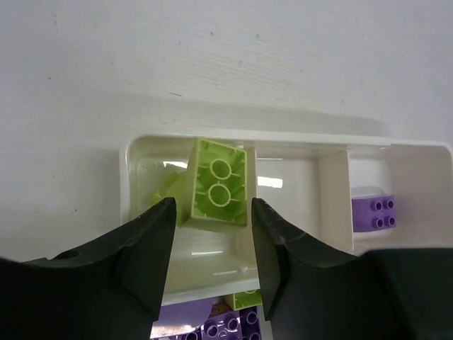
Which direction, right or left, gets the lime lego at pixel column 218, row 184 over to the purple lego at pixel column 374, row 209?
Answer:
right
In the picture, would the white three-compartment tray at pixel column 283, row 136 be moved right or left to get to the purple lego at pixel column 374, row 209?
Answer:
right
To head to the white three-compartment tray at pixel column 283, row 136, should the purple lego at pixel column 374, row 209 move down or up in the image?
Answer:
up
The lime lego at pixel column 218, row 184 doesn't move, so does the purple lego at pixel column 374, row 209 have to travel farther from the camera or closer to the camera to get to it?
Answer:
closer
